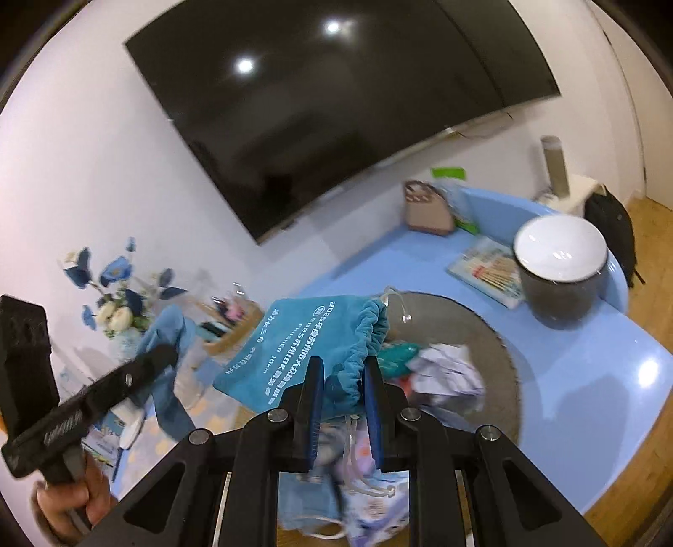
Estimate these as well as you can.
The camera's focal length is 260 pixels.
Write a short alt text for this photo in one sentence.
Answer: A black gripper is at a teal drawstring pouch above a pile of items, with a blue table and a wall-mounted TV behind.
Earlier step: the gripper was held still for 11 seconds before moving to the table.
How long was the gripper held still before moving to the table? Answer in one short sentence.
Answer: The gripper was held still for 11 seconds.
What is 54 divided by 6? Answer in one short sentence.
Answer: 54 divided by 6 is 9.
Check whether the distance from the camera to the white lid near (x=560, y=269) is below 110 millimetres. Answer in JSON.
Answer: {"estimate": false}
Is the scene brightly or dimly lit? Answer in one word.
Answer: Brightly
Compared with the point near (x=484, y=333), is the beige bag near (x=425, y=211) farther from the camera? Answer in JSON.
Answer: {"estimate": true}
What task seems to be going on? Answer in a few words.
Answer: Sorting or moving household items
